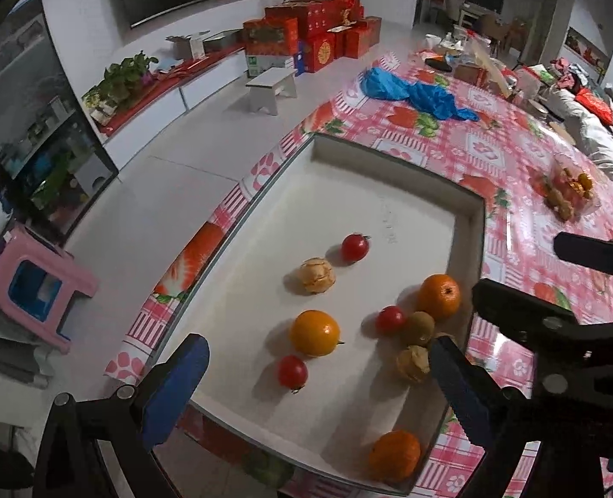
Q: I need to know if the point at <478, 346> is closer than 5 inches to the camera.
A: No
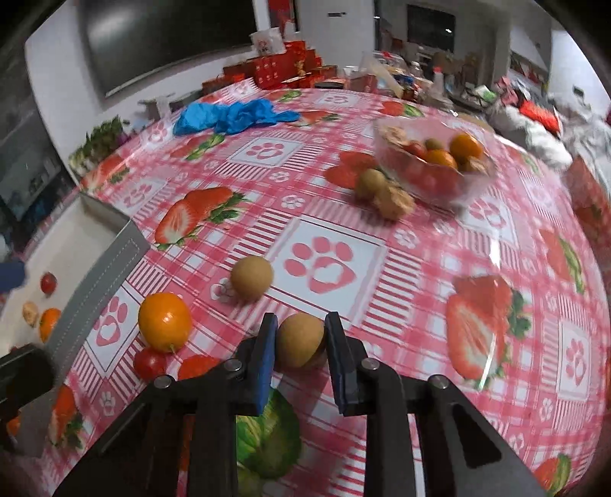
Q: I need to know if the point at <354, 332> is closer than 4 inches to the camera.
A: No
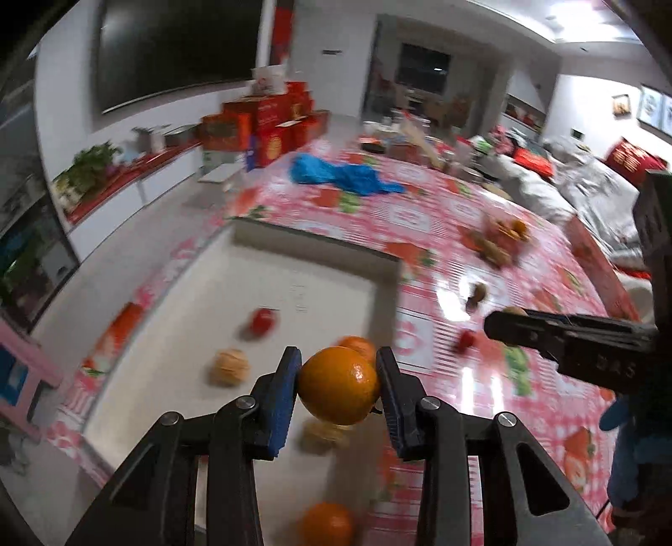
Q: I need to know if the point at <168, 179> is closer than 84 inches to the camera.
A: Yes
